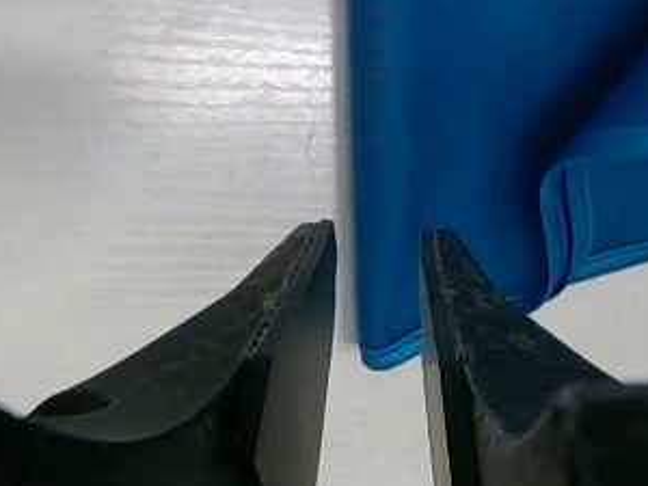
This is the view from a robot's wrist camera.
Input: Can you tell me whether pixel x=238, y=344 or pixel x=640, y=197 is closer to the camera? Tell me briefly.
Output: It's pixel x=238, y=344.
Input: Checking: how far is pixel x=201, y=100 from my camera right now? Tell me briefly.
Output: 21.6 centimeters.
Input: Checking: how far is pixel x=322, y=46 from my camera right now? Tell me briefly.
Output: About 22.1 centimeters from the camera.
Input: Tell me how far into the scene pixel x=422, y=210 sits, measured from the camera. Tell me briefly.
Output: It's about 25.9 centimeters away.
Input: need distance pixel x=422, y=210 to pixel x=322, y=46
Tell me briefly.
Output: ~6.4 centimeters
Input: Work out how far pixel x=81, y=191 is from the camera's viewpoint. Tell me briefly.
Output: Its depth is about 21.7 centimeters.
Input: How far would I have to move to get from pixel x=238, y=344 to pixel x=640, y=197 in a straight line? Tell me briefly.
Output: I'd say 23.9 centimeters.
